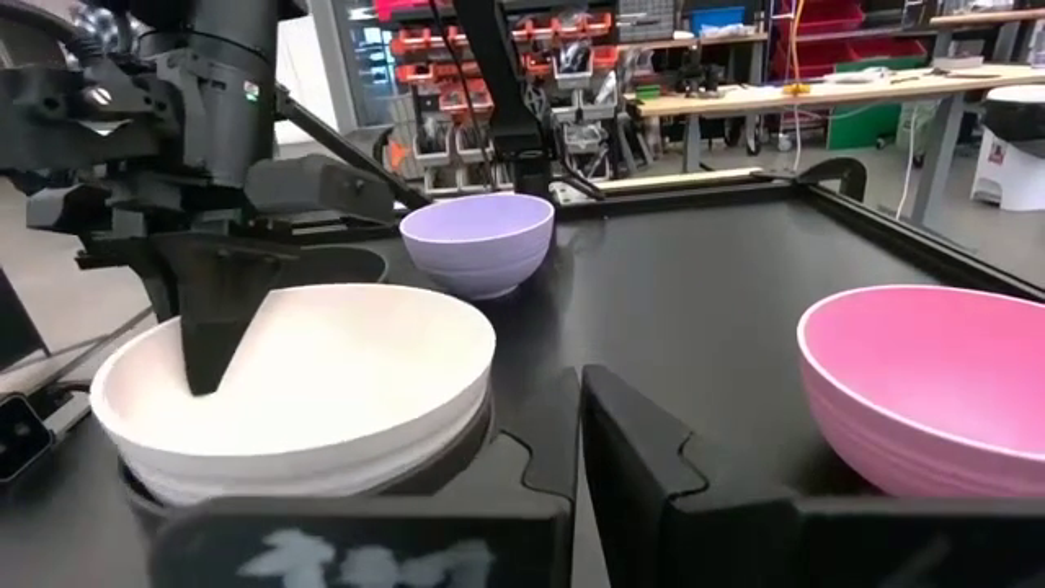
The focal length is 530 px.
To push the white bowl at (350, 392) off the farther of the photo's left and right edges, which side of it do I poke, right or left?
Left.

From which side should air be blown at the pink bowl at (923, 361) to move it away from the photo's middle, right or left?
Left.

